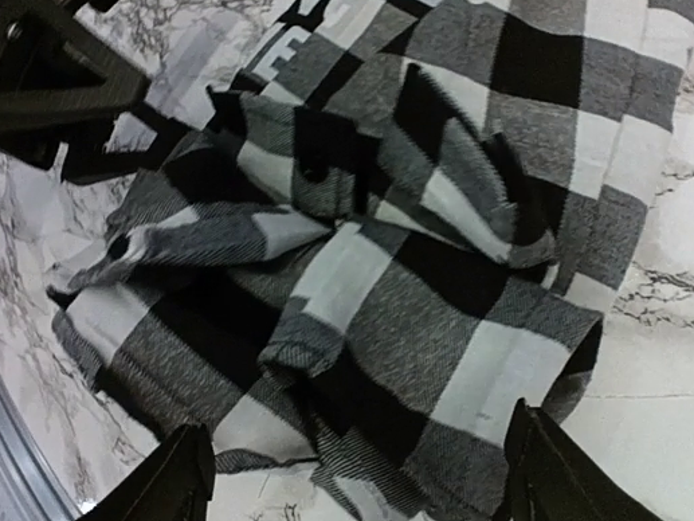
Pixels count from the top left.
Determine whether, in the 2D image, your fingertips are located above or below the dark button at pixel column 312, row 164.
Below.

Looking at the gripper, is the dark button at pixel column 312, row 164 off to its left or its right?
Left.

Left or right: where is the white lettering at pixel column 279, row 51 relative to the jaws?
Left.

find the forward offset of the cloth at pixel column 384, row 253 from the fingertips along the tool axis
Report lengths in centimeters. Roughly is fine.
7 cm.

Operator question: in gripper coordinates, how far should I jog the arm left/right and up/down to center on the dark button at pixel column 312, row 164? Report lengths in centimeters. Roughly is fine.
Left 1 cm; up 3 cm.

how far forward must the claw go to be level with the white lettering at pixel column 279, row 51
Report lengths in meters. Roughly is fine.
0.20 m.

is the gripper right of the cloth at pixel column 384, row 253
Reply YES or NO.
NO.

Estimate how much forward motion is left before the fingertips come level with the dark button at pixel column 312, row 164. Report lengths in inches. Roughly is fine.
4 in.

